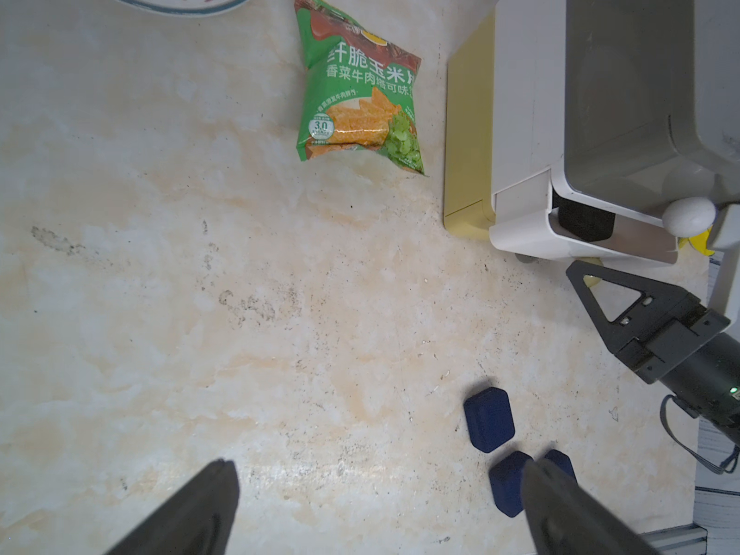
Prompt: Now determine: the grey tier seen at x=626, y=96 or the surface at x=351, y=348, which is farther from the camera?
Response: the surface at x=351, y=348

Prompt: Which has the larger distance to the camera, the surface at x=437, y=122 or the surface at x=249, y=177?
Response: the surface at x=437, y=122

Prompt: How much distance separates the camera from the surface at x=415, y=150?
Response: 11.7 inches

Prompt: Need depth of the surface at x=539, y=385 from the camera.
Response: 16.2 inches

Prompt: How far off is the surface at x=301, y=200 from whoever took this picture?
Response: 11.6 inches

